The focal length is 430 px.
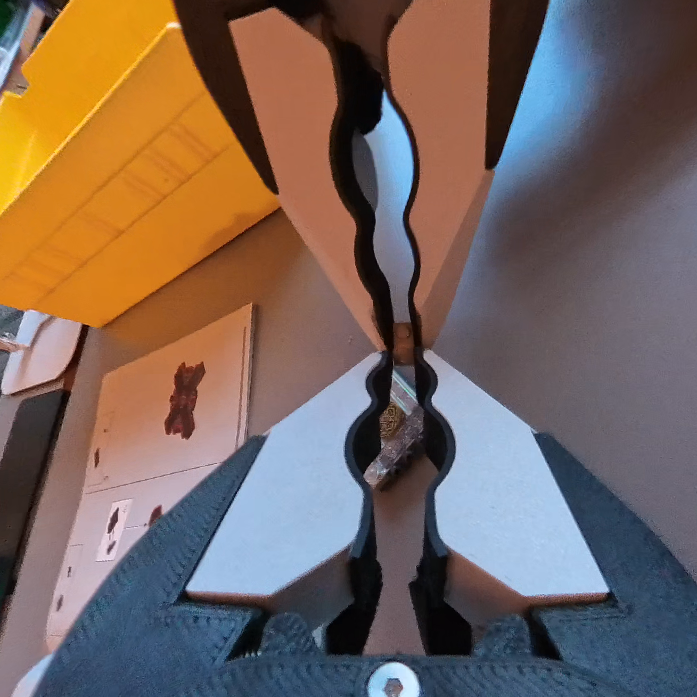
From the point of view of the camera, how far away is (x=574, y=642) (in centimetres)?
5.0

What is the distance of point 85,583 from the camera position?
0.930ft

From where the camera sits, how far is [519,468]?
80 millimetres

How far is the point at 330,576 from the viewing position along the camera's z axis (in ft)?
0.218

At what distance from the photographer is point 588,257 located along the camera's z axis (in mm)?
155

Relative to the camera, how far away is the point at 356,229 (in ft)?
0.437

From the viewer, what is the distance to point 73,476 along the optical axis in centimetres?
35.4

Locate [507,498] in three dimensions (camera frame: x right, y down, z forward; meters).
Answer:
(0.030, 0.028, 0.074)

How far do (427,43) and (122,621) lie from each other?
133 millimetres

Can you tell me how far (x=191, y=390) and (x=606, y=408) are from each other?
9.63 inches

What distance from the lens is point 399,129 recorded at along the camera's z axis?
25.4 centimetres

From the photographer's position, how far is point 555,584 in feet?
0.190

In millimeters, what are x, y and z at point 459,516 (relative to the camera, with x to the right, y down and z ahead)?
(20, 30, 71)

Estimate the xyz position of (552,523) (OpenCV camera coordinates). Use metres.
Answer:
(0.036, 0.031, 0.068)
